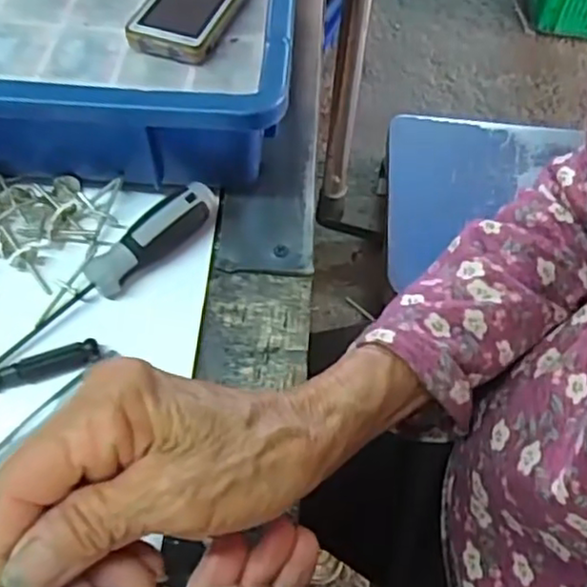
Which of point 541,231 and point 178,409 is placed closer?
point 178,409

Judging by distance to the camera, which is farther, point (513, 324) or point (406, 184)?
point (406, 184)

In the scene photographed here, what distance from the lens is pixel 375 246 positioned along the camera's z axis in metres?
1.21

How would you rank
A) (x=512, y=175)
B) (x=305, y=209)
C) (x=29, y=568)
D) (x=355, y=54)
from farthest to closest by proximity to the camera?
1. (x=512, y=175)
2. (x=355, y=54)
3. (x=305, y=209)
4. (x=29, y=568)

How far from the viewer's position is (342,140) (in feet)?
3.41

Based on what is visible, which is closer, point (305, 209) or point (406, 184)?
point (305, 209)

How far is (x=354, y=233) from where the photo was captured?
1178 mm

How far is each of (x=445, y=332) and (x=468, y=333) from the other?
10 mm

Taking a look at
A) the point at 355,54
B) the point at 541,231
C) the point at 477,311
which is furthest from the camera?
the point at 355,54

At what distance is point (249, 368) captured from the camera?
1.075 ft

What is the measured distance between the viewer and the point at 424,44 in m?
1.62

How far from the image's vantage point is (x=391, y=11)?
1678 mm

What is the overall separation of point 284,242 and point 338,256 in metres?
0.87

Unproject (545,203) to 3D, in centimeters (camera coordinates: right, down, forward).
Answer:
(11.5, -4.1, 29.8)

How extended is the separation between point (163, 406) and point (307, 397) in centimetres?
5.3

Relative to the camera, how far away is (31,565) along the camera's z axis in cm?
19.8

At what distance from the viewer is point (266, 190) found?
381mm

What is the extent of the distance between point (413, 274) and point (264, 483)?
87.3 cm

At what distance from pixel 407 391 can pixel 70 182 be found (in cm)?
23.0

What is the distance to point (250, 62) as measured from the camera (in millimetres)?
440

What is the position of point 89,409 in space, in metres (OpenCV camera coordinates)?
(-0.061, 0.034, 0.206)

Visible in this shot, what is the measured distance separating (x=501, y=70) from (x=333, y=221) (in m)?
0.74

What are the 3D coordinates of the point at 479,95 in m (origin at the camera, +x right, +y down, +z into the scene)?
(0.429, -0.455, 1.497)
